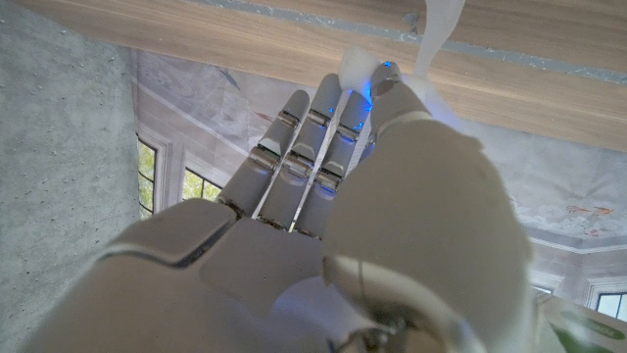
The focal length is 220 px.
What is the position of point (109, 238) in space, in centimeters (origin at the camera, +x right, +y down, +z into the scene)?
(-62.3, 15.2, 65.1)

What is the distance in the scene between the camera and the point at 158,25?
1.106 feet

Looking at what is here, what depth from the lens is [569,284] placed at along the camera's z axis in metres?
0.50

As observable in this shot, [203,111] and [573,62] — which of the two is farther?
[203,111]

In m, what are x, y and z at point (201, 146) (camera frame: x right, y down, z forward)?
(-0.279, -0.082, 0.522)

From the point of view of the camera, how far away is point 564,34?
179 mm

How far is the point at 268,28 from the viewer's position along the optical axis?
0.900 ft

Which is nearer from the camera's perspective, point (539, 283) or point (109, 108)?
point (539, 283)

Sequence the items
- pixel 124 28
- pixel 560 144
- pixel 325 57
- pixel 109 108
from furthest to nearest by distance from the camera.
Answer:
pixel 109 108, pixel 560 144, pixel 124 28, pixel 325 57

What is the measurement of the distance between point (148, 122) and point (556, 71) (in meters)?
0.73

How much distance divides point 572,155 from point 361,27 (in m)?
0.59

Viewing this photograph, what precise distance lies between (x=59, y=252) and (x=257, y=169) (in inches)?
29.60

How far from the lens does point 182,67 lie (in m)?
0.50

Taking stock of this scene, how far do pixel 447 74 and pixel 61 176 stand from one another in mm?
799

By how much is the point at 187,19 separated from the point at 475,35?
34.6 cm

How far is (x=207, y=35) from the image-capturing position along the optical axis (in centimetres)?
33.7

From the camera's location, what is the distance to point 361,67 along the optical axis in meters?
0.13

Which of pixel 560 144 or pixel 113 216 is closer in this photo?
pixel 560 144

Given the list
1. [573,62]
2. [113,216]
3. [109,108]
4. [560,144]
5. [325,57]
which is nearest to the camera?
[573,62]

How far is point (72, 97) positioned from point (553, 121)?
97.2 cm

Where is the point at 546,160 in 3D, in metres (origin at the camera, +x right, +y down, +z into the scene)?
(0.512, -0.049, 0.488)

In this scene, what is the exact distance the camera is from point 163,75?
506mm

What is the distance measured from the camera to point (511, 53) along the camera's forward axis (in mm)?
219
